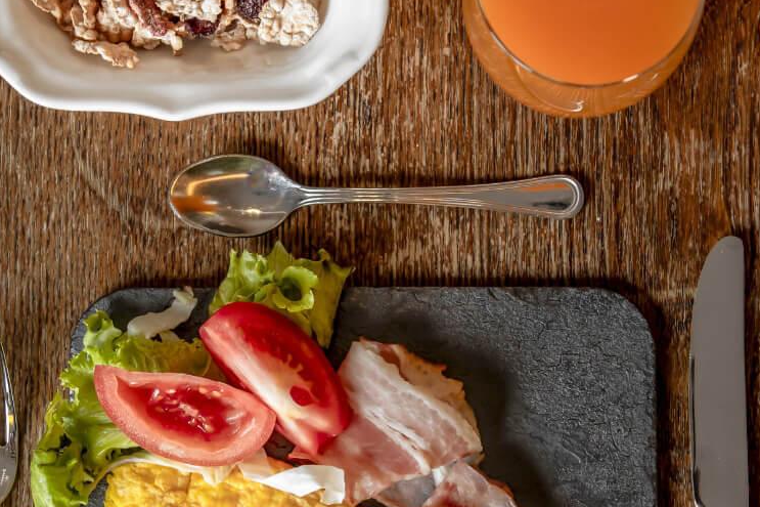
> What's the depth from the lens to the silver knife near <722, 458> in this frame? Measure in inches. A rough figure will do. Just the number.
19
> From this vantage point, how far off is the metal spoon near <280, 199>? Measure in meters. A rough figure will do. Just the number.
0.48
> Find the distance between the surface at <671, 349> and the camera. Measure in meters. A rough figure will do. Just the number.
0.49
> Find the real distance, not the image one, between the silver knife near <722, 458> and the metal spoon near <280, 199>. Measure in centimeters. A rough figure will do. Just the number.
18
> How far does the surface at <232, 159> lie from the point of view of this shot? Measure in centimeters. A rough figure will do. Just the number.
49
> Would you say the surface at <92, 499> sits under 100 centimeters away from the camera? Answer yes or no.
yes
